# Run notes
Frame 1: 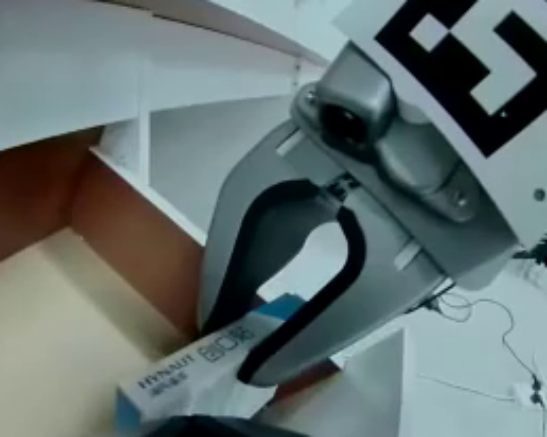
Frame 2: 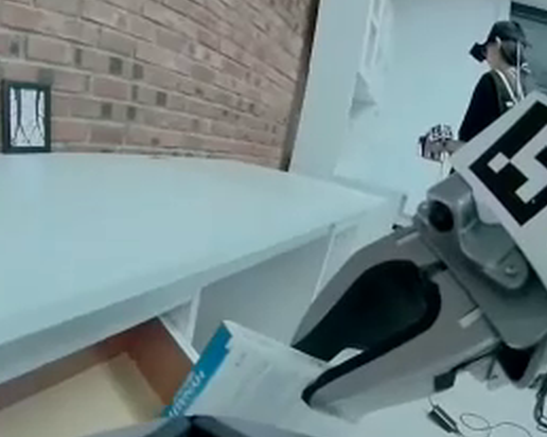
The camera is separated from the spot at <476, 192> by 0.166 m.
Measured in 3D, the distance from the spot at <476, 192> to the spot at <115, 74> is 0.844 m.
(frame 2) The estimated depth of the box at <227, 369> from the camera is 0.146 m.
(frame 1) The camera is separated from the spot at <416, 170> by 0.115 m.
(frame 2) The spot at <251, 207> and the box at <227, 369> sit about 0.313 m from each other.
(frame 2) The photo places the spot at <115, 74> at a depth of 0.743 m.
